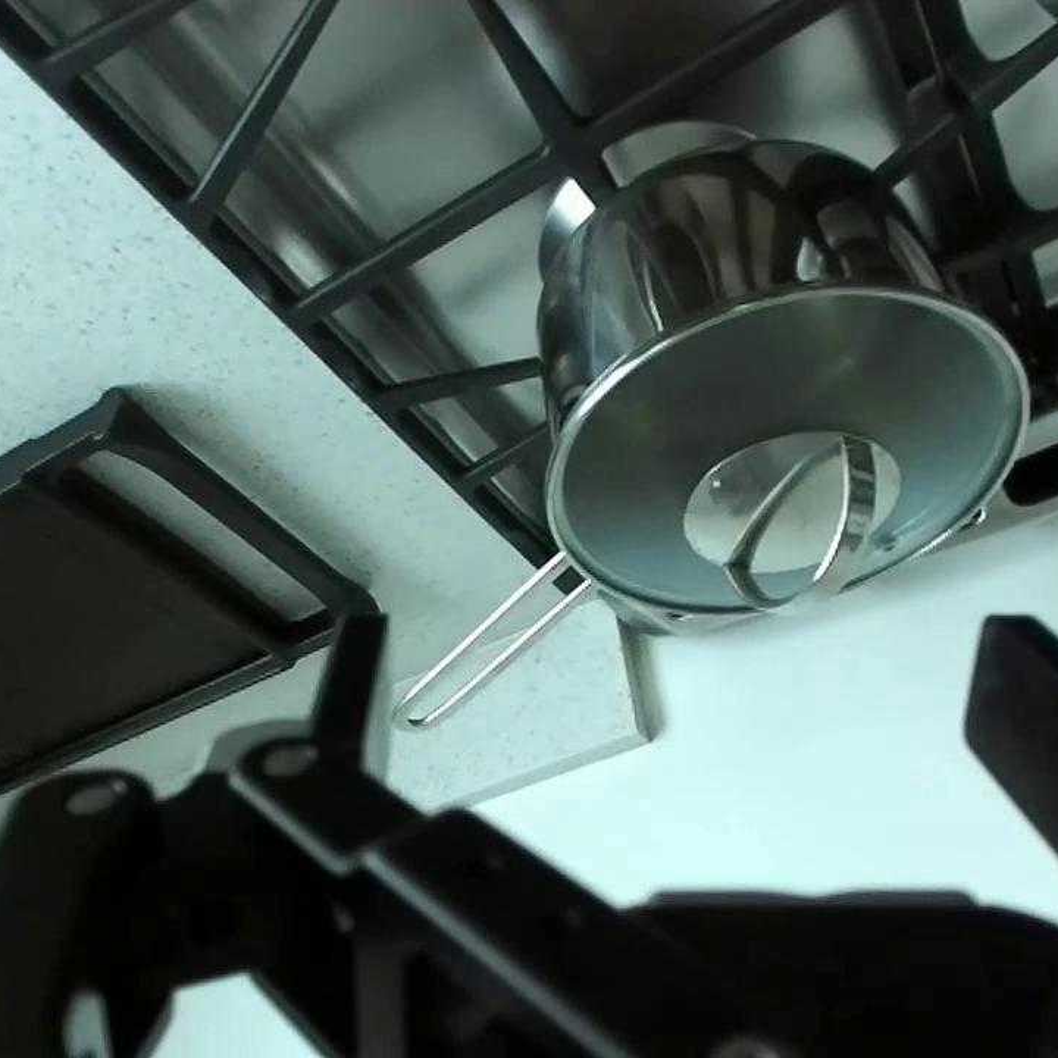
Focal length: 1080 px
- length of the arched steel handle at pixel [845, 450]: 0.069 m
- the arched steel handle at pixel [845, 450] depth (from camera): 0.366 m
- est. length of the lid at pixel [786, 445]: 0.170 m
